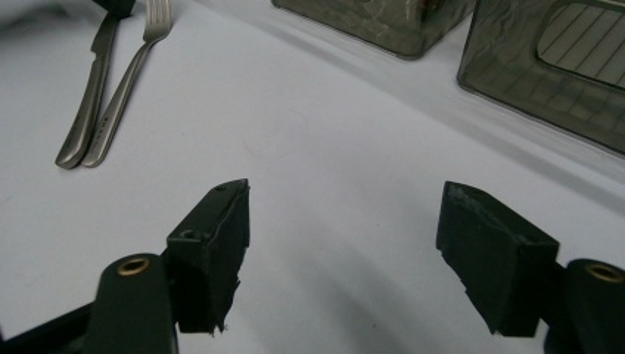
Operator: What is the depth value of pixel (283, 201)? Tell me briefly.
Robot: 16.2 centimeters or so.
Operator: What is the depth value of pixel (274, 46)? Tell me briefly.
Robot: 24.1 centimeters or so.
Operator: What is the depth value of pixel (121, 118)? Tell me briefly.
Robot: 21.9 centimeters or so.
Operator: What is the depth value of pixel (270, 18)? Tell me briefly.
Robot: 26.5 centimeters or so.
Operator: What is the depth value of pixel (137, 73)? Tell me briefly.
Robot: 24.7 centimeters or so.
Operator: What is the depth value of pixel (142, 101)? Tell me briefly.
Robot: 22.7 centimeters or so.
